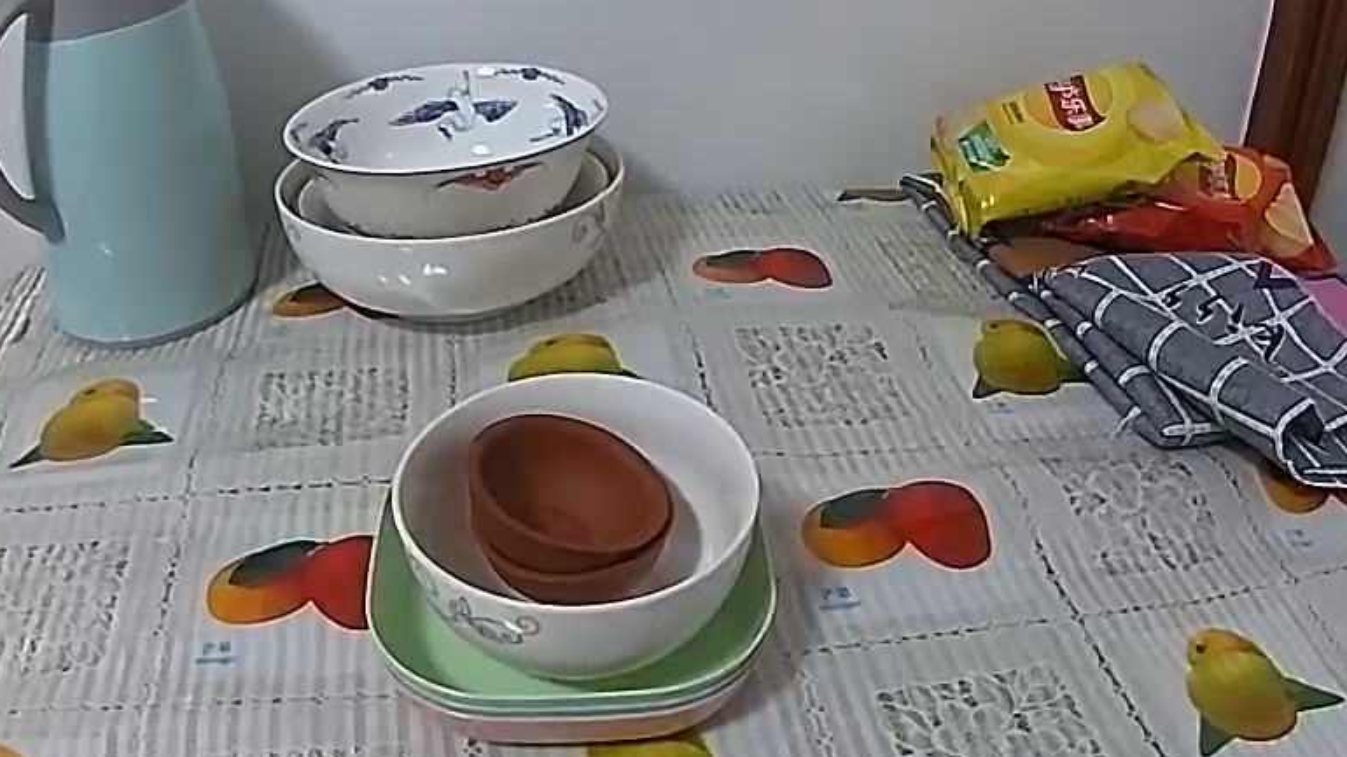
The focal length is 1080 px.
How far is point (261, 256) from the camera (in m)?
0.638
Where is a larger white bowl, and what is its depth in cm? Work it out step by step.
Pixel: (431, 280)
Endpoints: (292, 248), (611, 226)
Size in the image = √((611 - 292)² + (248 - 226)²) = 320 px
Actual size ≈ 16.8 cm
Distance = focal length · actual size / size in the image = 1080 · 16.8 / 320 = 56.7 cm
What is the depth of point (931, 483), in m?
0.476
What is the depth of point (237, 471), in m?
0.467
